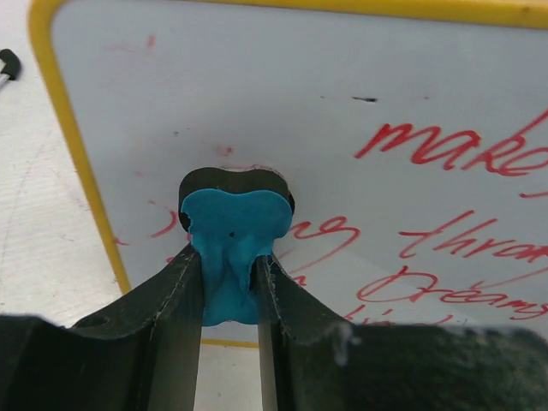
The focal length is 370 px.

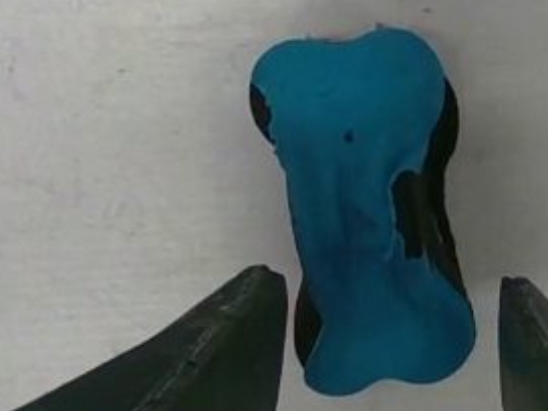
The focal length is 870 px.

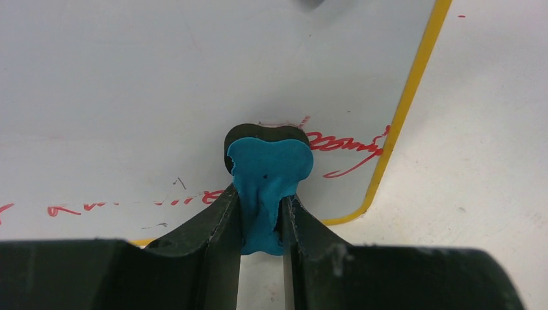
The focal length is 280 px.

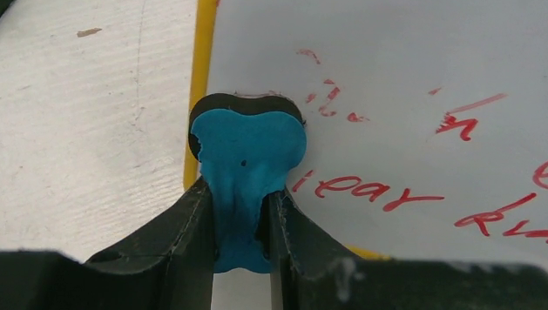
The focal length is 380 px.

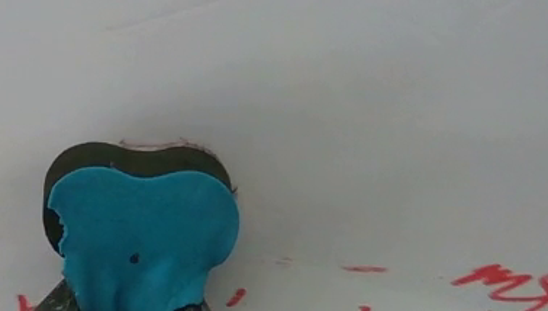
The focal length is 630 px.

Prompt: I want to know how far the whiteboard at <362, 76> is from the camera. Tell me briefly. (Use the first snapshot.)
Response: The camera is 0.107 m from the whiteboard at <362, 76>.

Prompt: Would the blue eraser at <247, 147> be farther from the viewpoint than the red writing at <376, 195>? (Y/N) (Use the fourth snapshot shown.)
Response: N

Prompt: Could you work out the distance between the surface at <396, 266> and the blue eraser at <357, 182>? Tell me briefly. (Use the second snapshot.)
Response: Around 0.018 m, point to point.

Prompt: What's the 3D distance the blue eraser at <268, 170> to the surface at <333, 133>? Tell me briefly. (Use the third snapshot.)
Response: The distance is about 0.039 m.

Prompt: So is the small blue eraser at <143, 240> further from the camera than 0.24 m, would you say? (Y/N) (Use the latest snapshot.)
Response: N

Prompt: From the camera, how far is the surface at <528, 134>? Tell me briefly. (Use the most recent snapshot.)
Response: That's 0.140 m.

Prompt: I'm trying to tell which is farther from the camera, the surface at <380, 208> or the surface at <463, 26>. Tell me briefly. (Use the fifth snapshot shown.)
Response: That's the surface at <380, 208>.

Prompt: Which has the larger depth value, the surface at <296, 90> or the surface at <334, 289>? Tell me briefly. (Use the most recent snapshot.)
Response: I think the surface at <334, 289>.

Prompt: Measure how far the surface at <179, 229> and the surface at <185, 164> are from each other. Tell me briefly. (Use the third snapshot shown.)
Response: They're about 0.059 m apart.

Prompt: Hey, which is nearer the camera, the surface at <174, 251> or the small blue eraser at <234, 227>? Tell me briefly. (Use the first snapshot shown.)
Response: The small blue eraser at <234, 227>.

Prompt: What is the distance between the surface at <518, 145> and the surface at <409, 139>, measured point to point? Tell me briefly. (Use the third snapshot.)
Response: About 0.092 m.

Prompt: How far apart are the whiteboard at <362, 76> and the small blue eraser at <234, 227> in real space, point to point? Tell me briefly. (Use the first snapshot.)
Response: Just about 0.062 m.

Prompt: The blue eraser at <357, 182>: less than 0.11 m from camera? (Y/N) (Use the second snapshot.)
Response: N

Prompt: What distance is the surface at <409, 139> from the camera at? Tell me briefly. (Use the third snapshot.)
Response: Looks like 0.226 m.

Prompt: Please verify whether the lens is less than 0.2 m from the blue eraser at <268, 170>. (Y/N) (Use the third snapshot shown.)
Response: Y

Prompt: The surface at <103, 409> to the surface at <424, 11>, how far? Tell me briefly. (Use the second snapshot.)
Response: 0.119 m or so.

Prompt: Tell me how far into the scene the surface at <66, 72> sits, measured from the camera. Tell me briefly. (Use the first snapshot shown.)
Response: Looks like 0.100 m.

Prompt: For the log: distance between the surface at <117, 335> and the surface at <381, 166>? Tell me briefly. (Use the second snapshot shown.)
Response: Somewhere around 0.080 m.

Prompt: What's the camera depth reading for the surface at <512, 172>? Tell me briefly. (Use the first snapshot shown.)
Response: I'd estimate 0.133 m.

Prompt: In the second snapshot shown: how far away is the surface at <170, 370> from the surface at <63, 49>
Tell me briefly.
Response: The distance is about 0.109 m.

